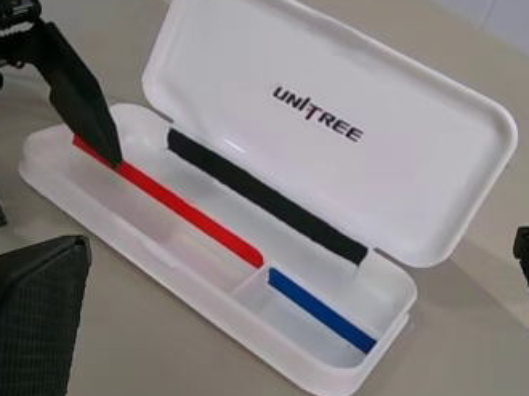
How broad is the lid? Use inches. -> 3.5 in.
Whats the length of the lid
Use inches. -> 7.3 in.
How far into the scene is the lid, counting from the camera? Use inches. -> 11.9 in.
